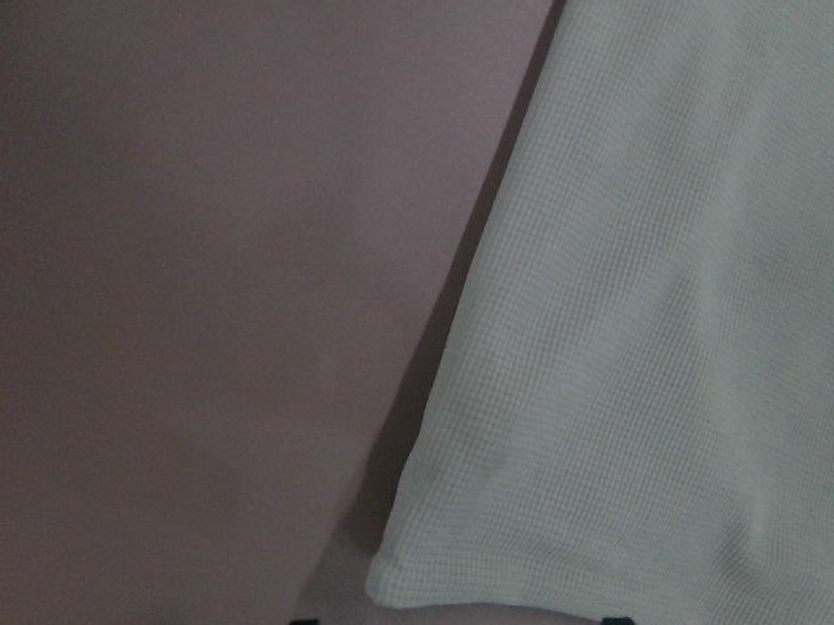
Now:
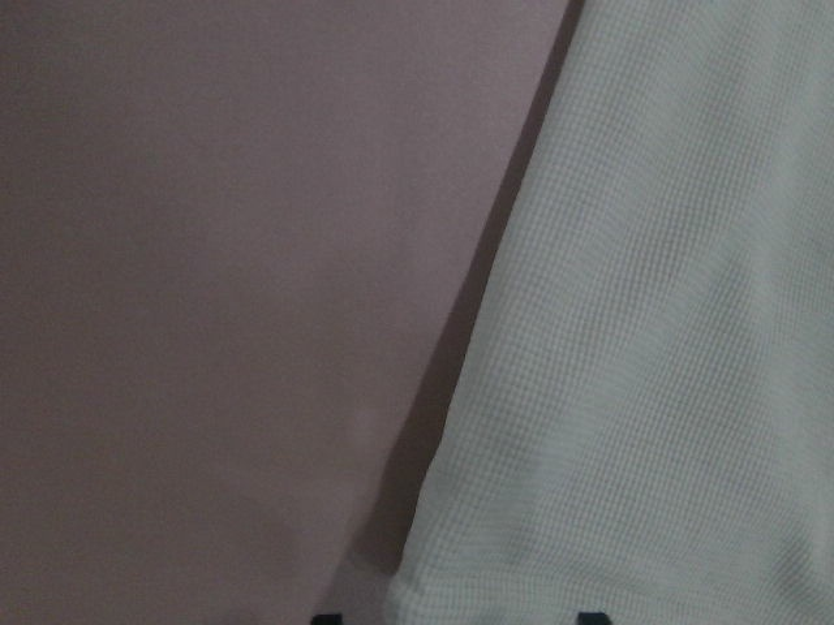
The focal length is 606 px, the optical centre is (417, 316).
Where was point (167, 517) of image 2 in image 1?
[169, 505]
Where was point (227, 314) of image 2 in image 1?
[224, 322]
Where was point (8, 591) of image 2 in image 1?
[23, 573]
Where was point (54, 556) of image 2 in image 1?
[65, 541]
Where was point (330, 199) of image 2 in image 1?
[319, 218]
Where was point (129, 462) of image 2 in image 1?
[134, 456]
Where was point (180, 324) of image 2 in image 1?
[182, 331]
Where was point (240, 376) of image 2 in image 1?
[236, 378]
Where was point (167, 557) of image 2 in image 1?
[168, 542]
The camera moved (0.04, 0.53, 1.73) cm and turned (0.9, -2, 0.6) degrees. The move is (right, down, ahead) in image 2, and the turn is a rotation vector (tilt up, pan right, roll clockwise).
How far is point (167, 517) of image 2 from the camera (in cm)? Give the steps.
Same point in image 1: (169, 505)
Lens distortion: small
With the camera's turn undone = (169, 505) rotated by (-0.9, 2, -0.6) degrees = (194, 515)
Disparity in x = 194 - 167 = 27 px
Pixels from centre = 194 - 417 = -223 px
Depth = (focal length * move right - pixels from centre * move ahead) / disparity = (606 * 0.04 - (-223) * 1.73) / 27 = (24.24 - (-385.79)) / 27 = 410.03 / 27 = 15.2 cm
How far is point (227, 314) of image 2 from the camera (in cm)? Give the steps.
Same point in image 1: (224, 322)
Lens distortion: small
With the camera's turn undone = (224, 322) rotated by (-0.9, 2, -0.6) degrees = (247, 333)
Disparity in x = 247 - 227 = 20 px
Pixels from centre = 247 - 417 = -170 px
Depth = (focal length * move right - pixels from centre * move ahead) / disparity = (606 * 0.04 - (-170) * 1.73) / 20 = (24.24 - (-294.1)) / 20 = 318.34 / 20 = 15.9 cm
